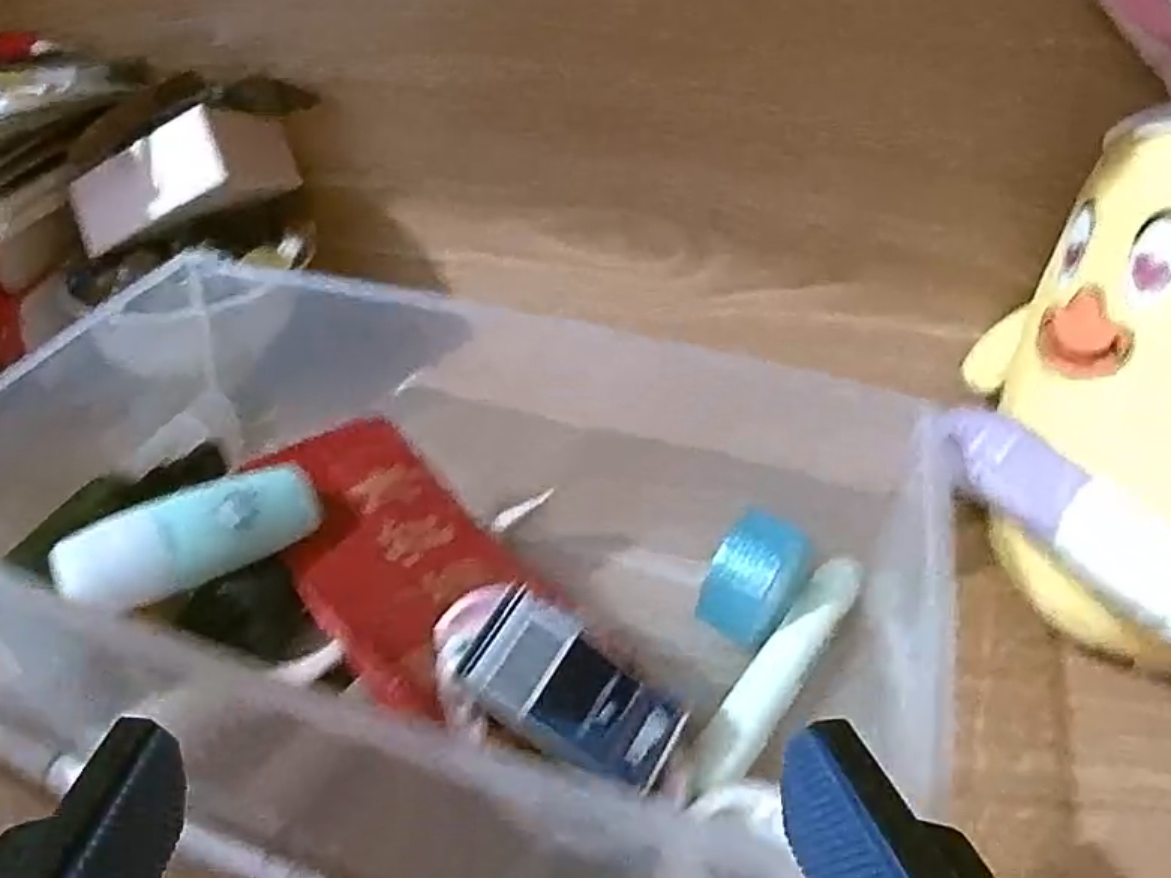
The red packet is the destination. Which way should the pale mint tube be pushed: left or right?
right

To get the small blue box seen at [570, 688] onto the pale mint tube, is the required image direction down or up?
up

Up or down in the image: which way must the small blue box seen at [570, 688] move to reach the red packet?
up

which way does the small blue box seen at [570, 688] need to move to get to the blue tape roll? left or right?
right

